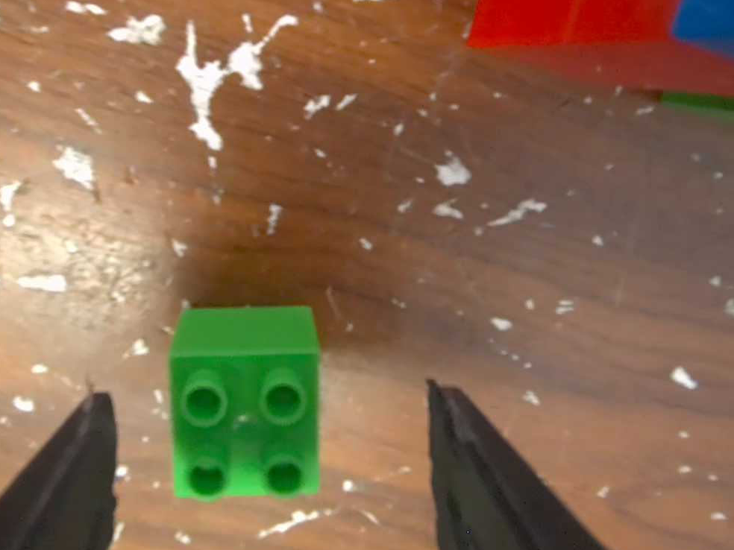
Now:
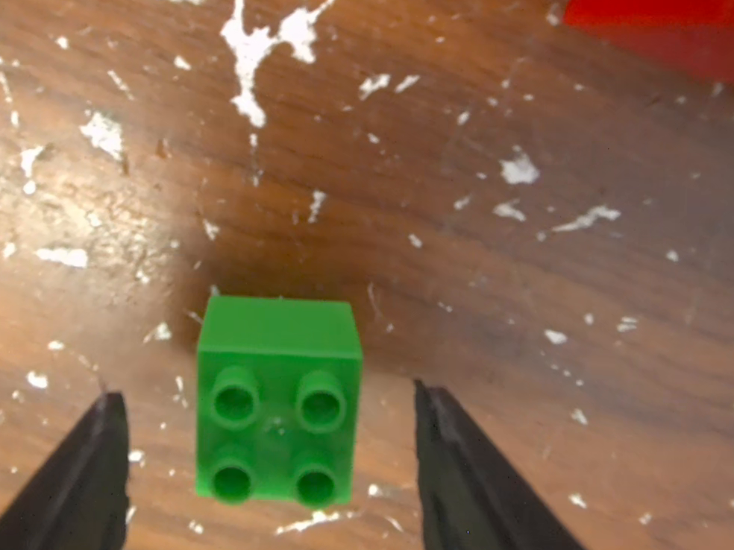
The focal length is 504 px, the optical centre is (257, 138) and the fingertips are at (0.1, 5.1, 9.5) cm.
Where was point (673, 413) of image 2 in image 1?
[616, 388]
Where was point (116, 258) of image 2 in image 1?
[93, 281]
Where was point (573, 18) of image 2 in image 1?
[474, 39]
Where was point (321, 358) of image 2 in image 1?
[282, 355]
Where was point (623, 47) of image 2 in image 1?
[527, 59]
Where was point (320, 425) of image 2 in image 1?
[284, 417]
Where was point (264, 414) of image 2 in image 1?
[232, 411]
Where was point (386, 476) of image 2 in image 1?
[358, 471]
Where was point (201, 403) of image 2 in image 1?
[175, 407]
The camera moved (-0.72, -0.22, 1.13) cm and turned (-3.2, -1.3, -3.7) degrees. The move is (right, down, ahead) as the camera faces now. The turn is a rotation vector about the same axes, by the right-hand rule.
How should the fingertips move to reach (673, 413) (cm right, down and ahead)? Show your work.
Same point in image 1: (616, 388)
Lens distortion: small
Corrected for the turn = (616, 388) rotated by (3.2, 1.3, 3.7) degrees = (608, 380)
Shift in x = 608 - 673 = -65 px
Pixels from centre = 608 - 257 = 351 px
Depth = (focal length × move right - pixels from centre × move ahead) / shift = (504 × (-0.72) - 351 × 1.13) / (-65) = (-362.88 - 396.63) / (-65) = -759.51 / (-65) = 11.7 cm
Right of the camera ≈ 9.7 cm
Down from the camera ≈ 6.0 cm
From the fingertips = (right, down, depth) - fingertips = (9.7, 6.0, 11.7) - (0.1, 5.1, 9.5) = (9.6, 0.9, 2.2) cm
Would closing now pinch that exact spot? no
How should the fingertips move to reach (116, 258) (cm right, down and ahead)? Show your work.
Same point in image 1: (93, 281)
Lens distortion: small, but non-square pixels can throw off triangulation
Depth by eye ≈ 11.3 cm
Right of the camera ≈ -3.2 cm
Down from the camera ≈ 2.5 cm
From the fingertips = (right, down, depth) - fingertips = (-3.2, 2.5, 11.3) - (0.1, 5.1, 9.5) = (-3.3, -2.6, 1.8) cm
Would closing now pinch that exact spot? no
